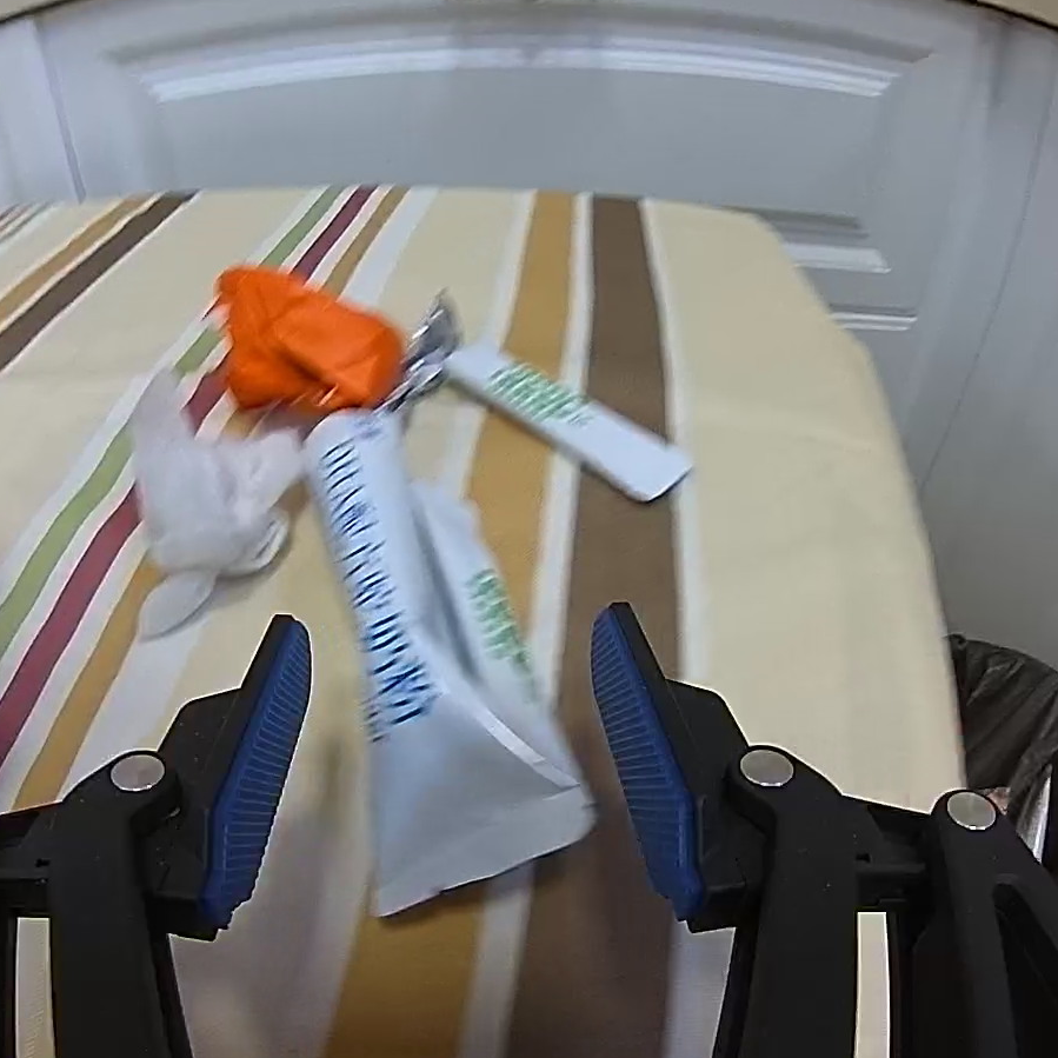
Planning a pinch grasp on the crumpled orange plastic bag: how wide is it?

approx. 4.0 cm

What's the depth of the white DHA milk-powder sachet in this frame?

approx. 13.2 cm

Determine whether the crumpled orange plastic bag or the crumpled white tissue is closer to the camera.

the crumpled white tissue

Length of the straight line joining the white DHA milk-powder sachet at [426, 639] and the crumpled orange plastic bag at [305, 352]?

approx. 10.1 cm

